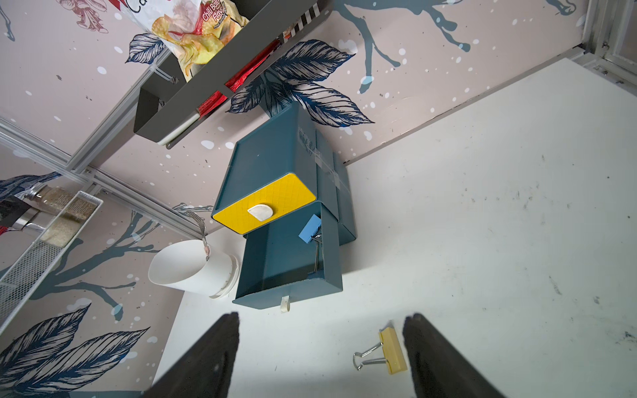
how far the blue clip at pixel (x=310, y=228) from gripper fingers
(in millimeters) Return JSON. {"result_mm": 338}
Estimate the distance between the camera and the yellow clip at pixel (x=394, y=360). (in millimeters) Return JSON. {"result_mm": 320}
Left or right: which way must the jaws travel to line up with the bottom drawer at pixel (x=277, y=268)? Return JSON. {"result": "left"}
